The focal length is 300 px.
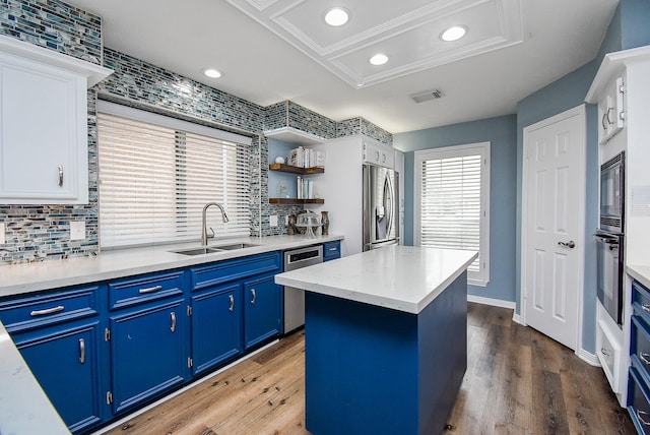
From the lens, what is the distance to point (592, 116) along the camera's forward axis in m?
2.45

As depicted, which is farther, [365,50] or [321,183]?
[321,183]

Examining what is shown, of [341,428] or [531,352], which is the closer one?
[341,428]

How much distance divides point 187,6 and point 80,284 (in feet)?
5.62

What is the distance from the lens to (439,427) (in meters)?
1.57

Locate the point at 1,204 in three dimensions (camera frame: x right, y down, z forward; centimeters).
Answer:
(-185, -7, 171)

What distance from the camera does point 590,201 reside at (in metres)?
2.46

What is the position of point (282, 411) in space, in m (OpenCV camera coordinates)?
(-0.26, 1.21, 1.88)

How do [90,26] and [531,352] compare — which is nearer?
[90,26]

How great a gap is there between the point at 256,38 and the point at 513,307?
414cm

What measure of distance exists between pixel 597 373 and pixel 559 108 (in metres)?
2.27

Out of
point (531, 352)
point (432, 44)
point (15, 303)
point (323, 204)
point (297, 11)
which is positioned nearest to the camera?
point (15, 303)

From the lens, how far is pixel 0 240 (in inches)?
68.6

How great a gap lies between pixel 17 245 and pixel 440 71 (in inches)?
131

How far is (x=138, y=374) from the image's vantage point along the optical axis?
1.83 metres

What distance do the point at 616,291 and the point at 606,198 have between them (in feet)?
2.29

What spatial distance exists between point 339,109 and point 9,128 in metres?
2.90

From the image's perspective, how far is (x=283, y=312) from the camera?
2885 mm

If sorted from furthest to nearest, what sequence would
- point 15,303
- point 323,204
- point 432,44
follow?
point 323,204 → point 432,44 → point 15,303

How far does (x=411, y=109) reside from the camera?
3605 mm

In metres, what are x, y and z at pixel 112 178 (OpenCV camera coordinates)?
(-1.68, -0.31, 2.36)

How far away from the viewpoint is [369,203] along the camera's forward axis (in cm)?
357

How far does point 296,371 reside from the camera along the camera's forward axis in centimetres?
233
